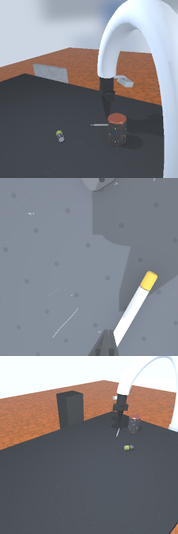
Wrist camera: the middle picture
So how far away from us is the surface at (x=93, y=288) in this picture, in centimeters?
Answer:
It's roughly 20.8 cm from the lens.
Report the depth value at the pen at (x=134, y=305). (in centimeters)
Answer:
The depth is 19.5 cm.
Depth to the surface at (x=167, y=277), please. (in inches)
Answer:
The depth is 7.7 in.
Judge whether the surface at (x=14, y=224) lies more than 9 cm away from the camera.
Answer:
yes
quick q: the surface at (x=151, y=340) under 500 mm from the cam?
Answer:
yes
